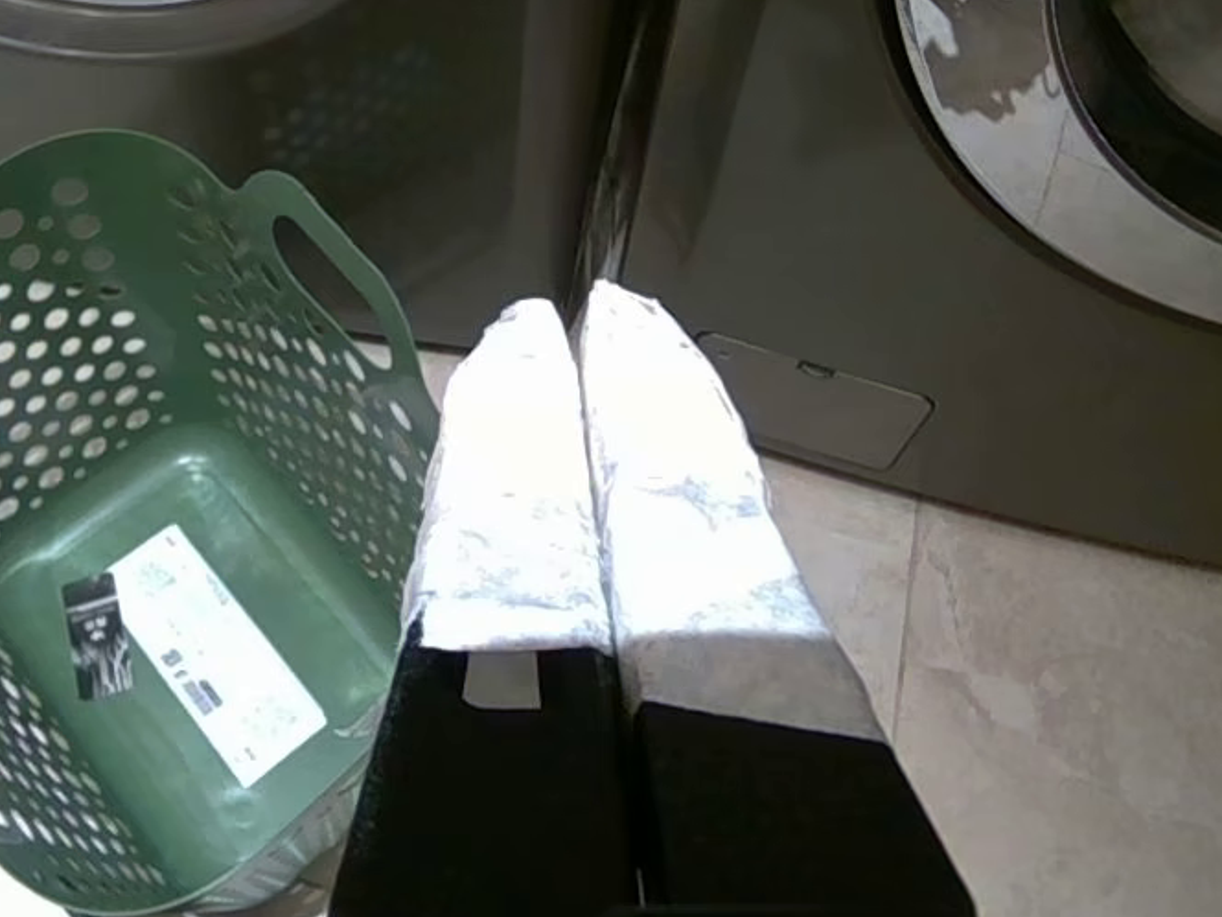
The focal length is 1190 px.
Input: Planning a pinch grasp on the white sticker at (229, 678): how wide is it, in m?
Output: 0.073
Input: The laundry basket is how far from the camera, in m?
Output: 0.822
Input: Say how far the laundry basket at (57, 402) is from the white sticker at (229, 678). Report lengths in m.
Output: 0.229
